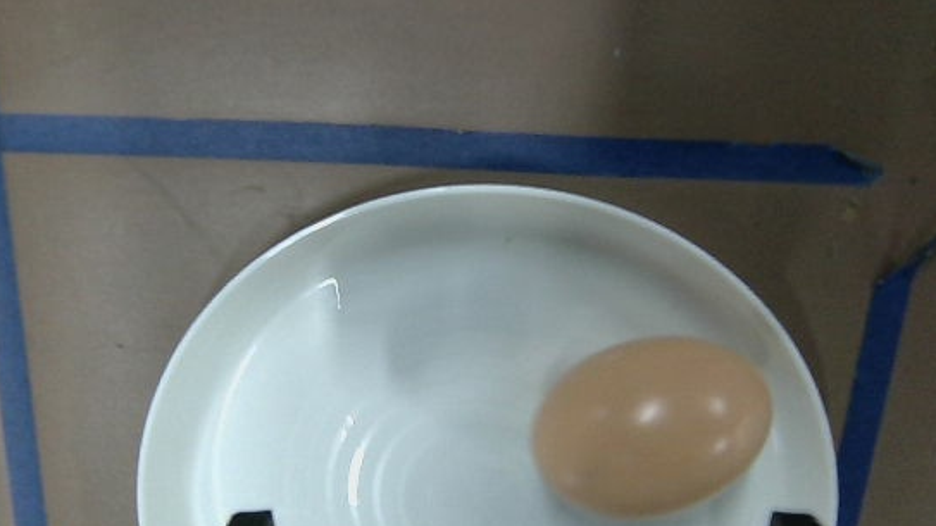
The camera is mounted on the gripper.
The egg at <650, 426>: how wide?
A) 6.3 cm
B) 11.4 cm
A) 6.3 cm
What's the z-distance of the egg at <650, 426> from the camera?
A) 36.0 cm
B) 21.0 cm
B) 21.0 cm
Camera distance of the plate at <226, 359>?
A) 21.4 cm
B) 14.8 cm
A) 21.4 cm
